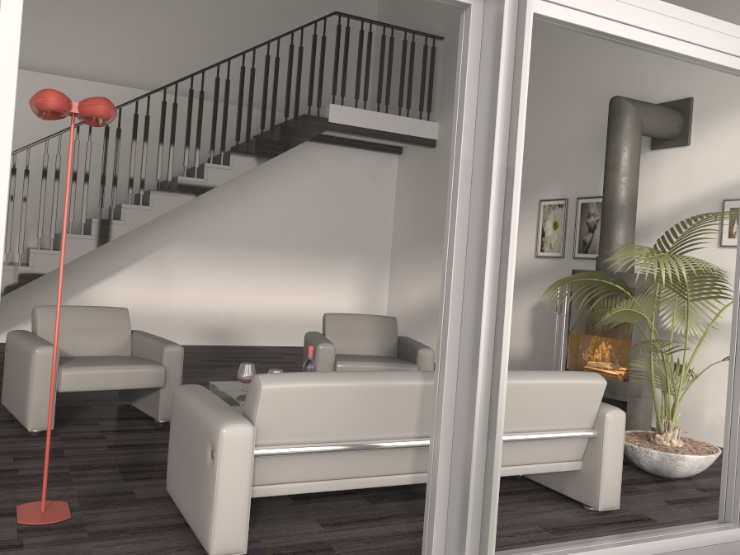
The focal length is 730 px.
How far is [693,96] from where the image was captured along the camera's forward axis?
5779 millimetres

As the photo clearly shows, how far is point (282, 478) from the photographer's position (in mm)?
3016

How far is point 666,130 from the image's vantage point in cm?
579

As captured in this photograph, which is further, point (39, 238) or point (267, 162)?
point (267, 162)

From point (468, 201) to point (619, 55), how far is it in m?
4.55

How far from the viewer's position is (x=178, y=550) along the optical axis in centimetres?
290

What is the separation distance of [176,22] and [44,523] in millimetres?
8029

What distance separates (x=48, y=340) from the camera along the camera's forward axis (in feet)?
16.3

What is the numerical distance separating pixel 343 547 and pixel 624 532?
137cm

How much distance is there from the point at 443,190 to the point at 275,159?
2187 millimetres

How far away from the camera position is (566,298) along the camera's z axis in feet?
21.1

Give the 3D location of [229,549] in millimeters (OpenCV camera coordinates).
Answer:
(-529, 1026, 2796)

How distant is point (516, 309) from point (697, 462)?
3416 millimetres

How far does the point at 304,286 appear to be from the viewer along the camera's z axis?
9.60 metres

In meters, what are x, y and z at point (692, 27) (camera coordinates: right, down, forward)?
(1.38, -1.07, 3.09)

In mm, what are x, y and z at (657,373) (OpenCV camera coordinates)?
(1791, 596, 4571)

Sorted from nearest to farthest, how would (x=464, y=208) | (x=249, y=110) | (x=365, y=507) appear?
1. (x=464, y=208)
2. (x=365, y=507)
3. (x=249, y=110)

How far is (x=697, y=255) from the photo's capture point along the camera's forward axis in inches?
224

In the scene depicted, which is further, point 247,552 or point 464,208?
point 247,552

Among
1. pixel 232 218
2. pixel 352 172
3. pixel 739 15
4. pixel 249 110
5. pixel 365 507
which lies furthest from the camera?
pixel 352 172

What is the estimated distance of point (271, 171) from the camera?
30.5 ft

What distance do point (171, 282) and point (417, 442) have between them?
6.23 meters

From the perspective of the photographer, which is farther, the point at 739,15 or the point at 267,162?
the point at 267,162
